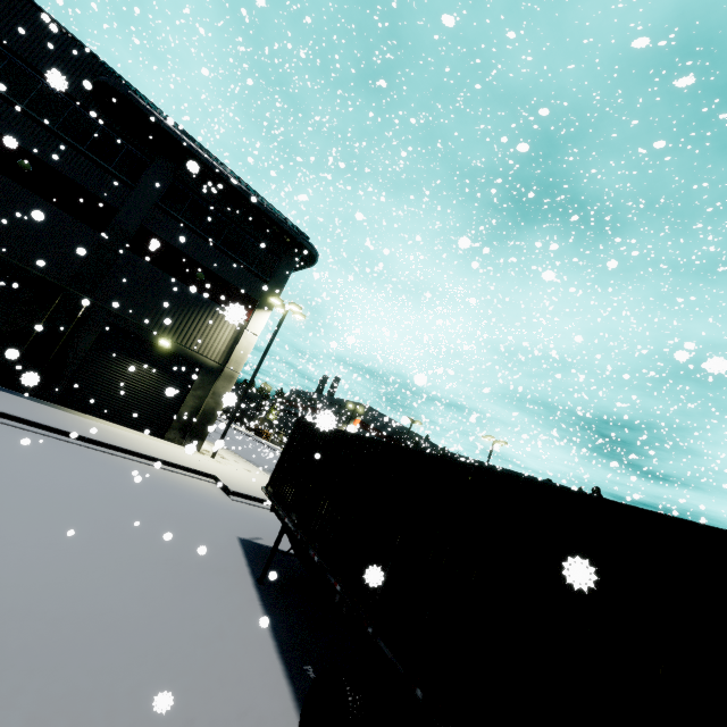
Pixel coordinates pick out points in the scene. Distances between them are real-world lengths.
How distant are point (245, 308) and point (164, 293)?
4407 millimetres

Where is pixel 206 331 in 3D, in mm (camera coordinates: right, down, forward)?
(-8886, -1829, 20531)

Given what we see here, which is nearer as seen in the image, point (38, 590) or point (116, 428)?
point (38, 590)

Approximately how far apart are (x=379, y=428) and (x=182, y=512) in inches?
1813

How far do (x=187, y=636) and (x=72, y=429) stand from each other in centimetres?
1133

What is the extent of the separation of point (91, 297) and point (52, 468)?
1074cm

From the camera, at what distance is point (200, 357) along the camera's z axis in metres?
20.4

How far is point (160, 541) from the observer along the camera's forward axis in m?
7.82

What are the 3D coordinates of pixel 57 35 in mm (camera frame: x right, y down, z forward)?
(-13429, -14376, 15945)

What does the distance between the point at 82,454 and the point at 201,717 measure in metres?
10.6

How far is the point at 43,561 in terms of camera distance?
5445mm

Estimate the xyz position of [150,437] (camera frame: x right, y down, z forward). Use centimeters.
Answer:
(-1071, 374, 1828)

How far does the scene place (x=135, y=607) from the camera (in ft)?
17.4

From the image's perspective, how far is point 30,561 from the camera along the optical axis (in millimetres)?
5309

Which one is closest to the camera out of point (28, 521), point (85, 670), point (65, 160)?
point (85, 670)

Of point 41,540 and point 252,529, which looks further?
point 252,529

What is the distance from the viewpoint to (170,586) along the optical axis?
246 inches

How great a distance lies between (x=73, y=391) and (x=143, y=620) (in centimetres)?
1631

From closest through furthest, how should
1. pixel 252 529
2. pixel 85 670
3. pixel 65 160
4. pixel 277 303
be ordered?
pixel 85 670, pixel 252 529, pixel 65 160, pixel 277 303

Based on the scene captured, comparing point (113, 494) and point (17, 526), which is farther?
point (113, 494)

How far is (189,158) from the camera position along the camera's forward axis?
18484 mm

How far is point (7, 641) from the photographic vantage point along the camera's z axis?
3863 mm

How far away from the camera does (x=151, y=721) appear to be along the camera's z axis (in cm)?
365
